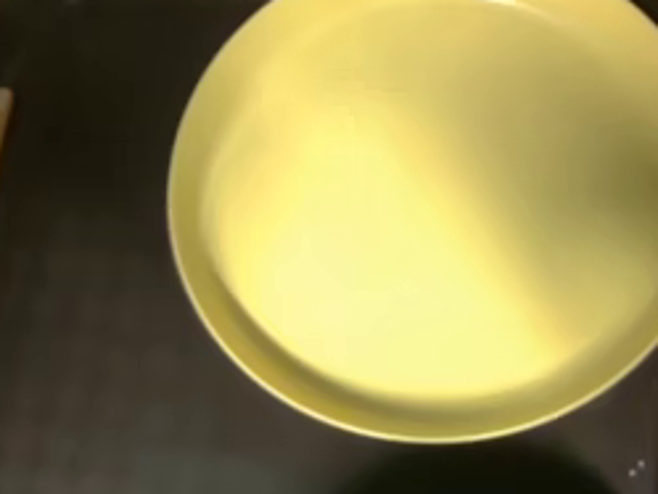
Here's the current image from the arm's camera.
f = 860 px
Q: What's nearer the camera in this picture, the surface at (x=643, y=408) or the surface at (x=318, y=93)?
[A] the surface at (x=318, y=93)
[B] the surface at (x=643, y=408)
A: [B]
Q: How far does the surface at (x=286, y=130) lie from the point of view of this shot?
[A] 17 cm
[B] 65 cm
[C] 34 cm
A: [C]
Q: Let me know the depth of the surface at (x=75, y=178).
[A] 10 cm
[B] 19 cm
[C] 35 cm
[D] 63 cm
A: [C]
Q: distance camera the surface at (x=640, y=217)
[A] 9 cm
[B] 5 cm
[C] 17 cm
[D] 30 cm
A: [D]
